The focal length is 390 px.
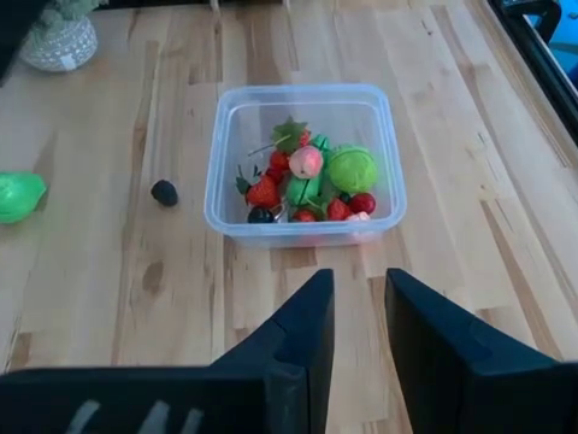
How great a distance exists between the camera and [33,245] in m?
0.405

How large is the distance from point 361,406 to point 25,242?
35.5cm

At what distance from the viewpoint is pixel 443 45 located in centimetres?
52.6

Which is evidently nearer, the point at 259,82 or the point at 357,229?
the point at 357,229

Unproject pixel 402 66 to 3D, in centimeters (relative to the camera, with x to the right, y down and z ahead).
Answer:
(15.3, -20.0, 50.7)

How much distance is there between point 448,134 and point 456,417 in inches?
17.16

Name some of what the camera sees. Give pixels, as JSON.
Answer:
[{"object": "clear tupperware", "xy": [301, 157]}]

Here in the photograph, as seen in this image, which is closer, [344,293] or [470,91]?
[344,293]

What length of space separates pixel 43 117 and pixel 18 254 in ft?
0.615

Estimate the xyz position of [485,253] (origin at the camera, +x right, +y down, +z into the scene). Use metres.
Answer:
(0.192, 0.036, 0.362)

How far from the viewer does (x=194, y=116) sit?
0.484 m

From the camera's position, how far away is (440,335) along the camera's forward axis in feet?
0.212

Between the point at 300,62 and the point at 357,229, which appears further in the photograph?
the point at 300,62

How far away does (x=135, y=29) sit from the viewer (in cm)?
58.1

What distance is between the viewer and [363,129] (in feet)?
1.413

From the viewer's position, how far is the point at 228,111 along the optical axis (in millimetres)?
395

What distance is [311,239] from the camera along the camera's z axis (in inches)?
14.10

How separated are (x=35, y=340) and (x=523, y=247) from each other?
45.4cm
